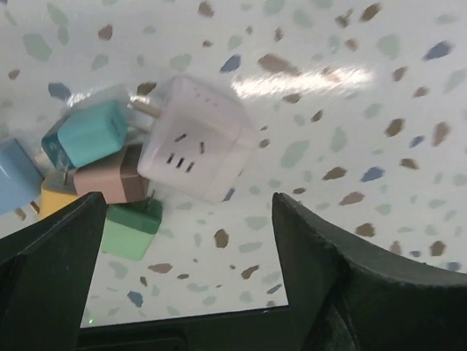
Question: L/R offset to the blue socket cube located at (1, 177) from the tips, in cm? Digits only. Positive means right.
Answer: -13.1

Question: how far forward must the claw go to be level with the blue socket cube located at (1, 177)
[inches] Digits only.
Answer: 2.2

